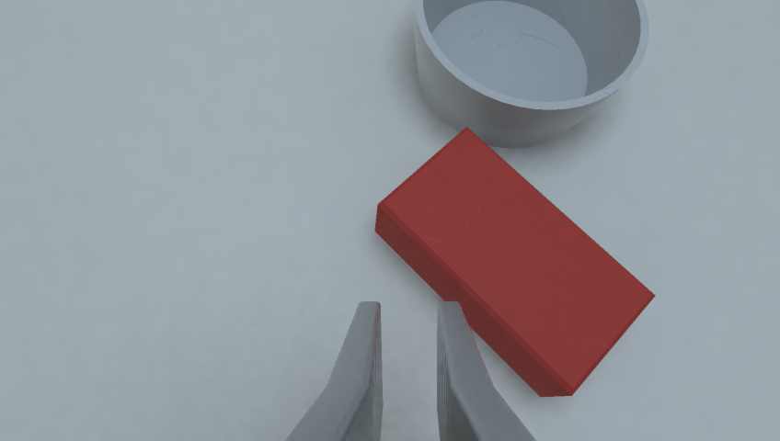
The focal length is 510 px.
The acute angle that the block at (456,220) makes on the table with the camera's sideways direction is 46°.
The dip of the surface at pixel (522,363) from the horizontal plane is 90°.
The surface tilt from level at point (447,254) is 0°.
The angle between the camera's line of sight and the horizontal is 70°.
